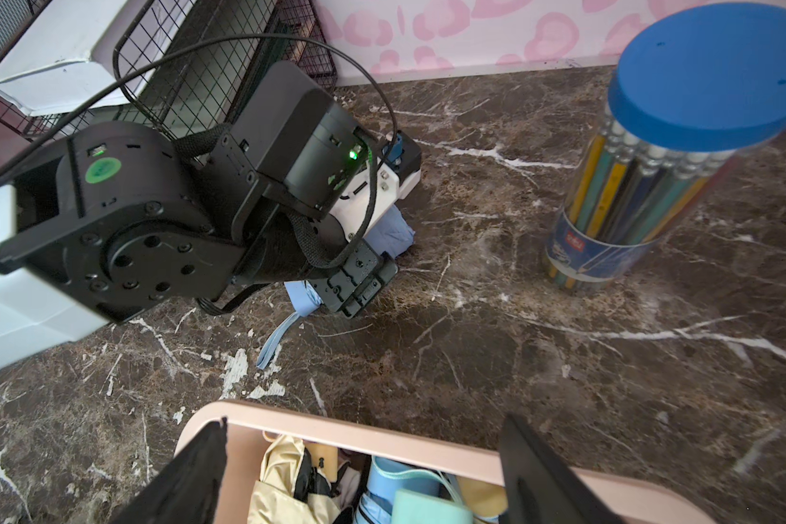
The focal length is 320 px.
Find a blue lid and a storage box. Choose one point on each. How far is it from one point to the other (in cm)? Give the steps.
Blue lid: pixel (707, 83), depth ~ 13.4 cm
Storage box: pixel (54, 69), depth ~ 26.9 cm
Offset across the image ~ 40.8 cm
Depth offset = 26.9 - 13.4 = 13.5 cm
Distance = sqrt(offset across the image**2 + depth offset**2) = sqrt(40.8**2 + 13.5**2) = 43.0 cm
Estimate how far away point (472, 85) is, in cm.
43.2
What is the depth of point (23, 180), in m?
0.14
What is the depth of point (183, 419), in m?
0.39
